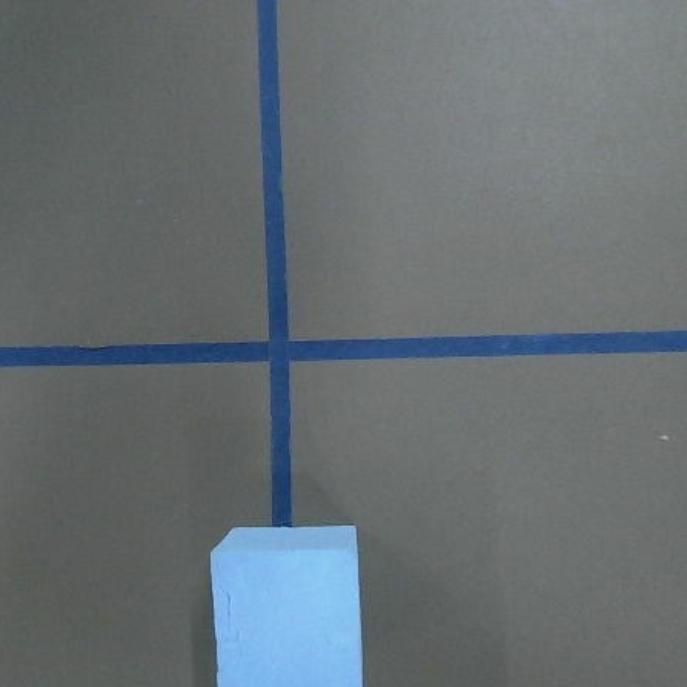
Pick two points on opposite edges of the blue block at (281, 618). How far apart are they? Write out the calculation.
True size ≈ 4.9 cm
Edges: (216, 621), (359, 616)
Size in pixels = sqrt((359 - 216)^2 + (621 - 616)^2) = 143 px
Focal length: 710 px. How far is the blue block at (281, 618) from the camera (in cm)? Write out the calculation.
Distance from the camera = focal length * true size / size in pixels = 710 * 4.9 / 143 = 24.3 cm
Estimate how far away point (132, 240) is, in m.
0.318
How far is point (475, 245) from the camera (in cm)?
30.6
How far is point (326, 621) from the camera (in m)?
0.239
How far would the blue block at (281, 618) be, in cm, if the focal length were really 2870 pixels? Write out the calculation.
Distance from the camera = focal length * true size / size in pixels = 2870 * 4.9 / 143 = 98.3 cm
